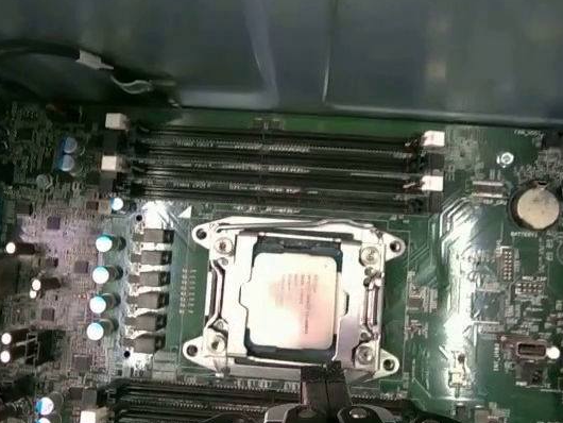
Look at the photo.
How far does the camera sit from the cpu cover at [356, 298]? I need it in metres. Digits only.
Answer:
0.193
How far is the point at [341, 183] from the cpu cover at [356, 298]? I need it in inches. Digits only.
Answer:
2.2
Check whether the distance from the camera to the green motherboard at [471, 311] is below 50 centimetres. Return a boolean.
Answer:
True
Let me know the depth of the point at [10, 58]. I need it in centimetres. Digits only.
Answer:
16.4
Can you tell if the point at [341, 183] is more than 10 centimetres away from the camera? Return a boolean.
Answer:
True
